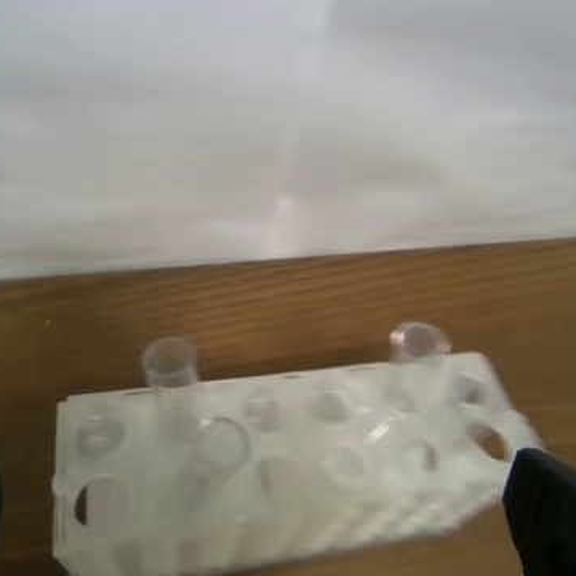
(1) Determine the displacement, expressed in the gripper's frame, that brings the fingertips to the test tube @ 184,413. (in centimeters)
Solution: Left by 3.0 cm, then down by 5.5 cm, then forward by 8.2 cm.
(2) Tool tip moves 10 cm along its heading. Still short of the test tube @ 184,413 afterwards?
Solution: No.
